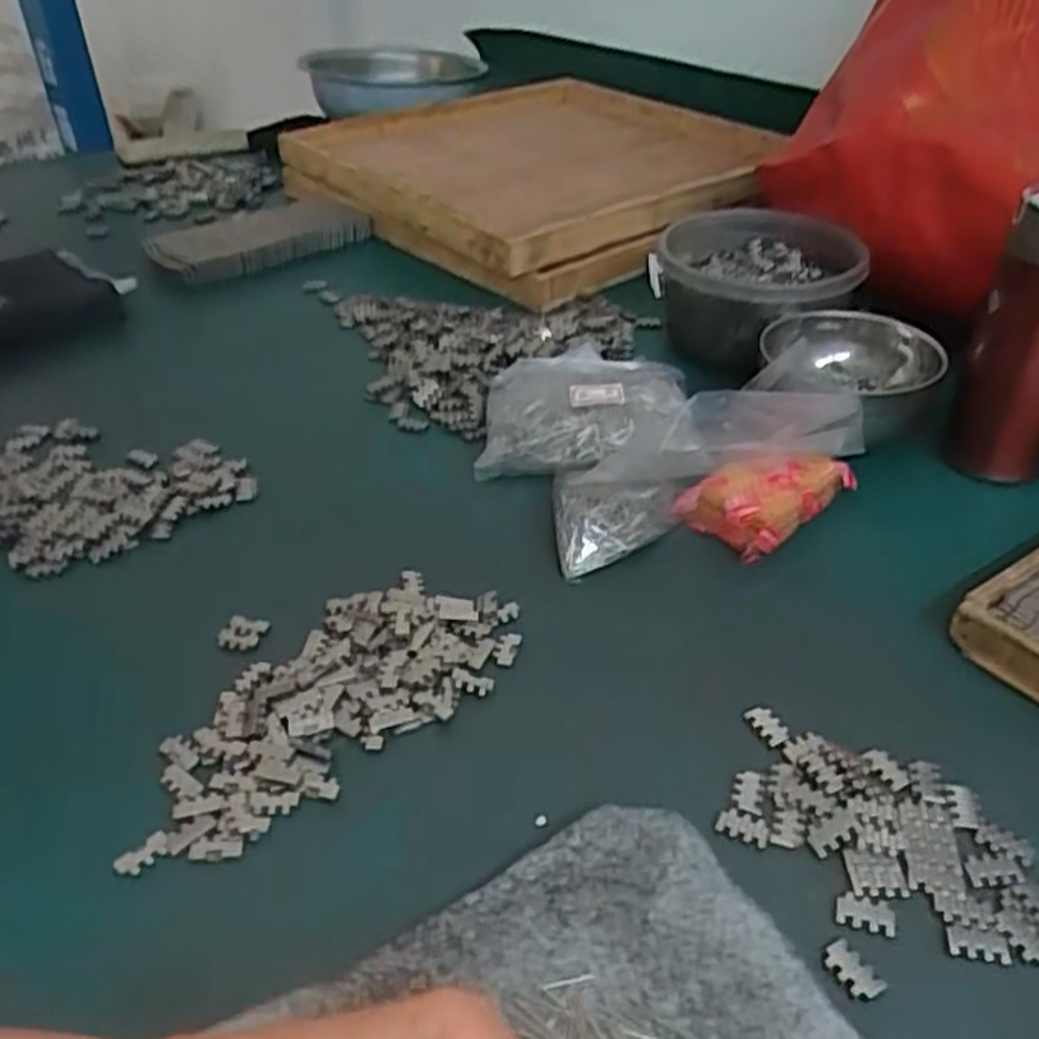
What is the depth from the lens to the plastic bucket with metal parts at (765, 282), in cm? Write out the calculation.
Opposite edges: (654, 278), (866, 278)
True size across the line of sight ≈ 15.3 cm
Size in pixels = 866 − 654 = 212 px
Focal length ≈ 930 px
Depth = focal length × true size / size in pixels = 930 × 15.3 / 212 = 67.1 cm
